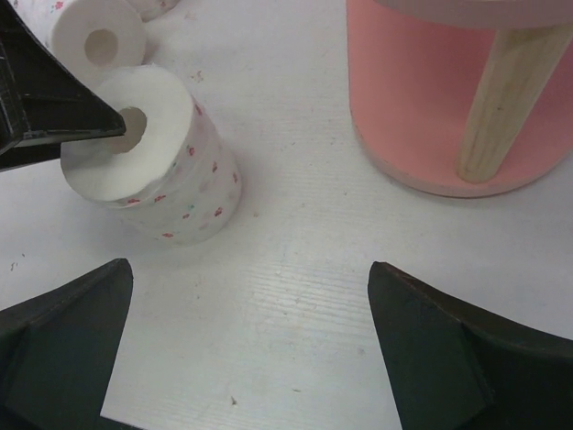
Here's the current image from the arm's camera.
Question: To get the white paper towel roll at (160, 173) more centred, should the arm rotate the camera a bit right?
Answer: no

Question: Should a planner that only sees the left half of the picture be able to grasp the white paper towel roll?
Answer: yes

